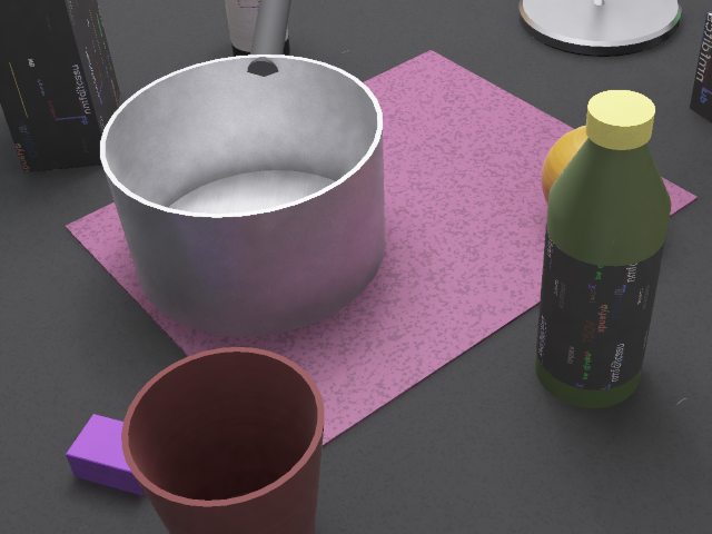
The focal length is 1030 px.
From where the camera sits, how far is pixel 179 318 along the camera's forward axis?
0.629 m

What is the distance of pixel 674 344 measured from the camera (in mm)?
598

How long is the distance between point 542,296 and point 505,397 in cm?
6.6

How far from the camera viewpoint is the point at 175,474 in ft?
1.626

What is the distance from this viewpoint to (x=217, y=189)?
725mm

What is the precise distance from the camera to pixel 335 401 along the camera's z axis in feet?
1.898

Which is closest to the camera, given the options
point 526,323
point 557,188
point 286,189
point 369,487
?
point 557,188

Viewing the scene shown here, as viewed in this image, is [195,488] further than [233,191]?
No

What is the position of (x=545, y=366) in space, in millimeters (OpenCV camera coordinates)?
(105, 55, 568)

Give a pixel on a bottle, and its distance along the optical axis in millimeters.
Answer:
[602,257], 493 millimeters

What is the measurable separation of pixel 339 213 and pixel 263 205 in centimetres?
13.6

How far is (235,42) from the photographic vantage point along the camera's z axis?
0.850 meters

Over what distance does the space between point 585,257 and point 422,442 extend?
0.138m

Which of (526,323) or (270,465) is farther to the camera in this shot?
(526,323)

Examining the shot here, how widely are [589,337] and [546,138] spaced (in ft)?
0.848

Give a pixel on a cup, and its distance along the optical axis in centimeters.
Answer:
(228, 444), 51.3 centimeters

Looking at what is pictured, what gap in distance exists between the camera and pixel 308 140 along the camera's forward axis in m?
0.714

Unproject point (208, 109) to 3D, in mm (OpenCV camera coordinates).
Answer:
(-100, -107, 697)

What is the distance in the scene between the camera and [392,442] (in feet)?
1.828

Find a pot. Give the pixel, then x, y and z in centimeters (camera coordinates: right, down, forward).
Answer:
[245, 164], at (-7.9, -7.3, 73.2)
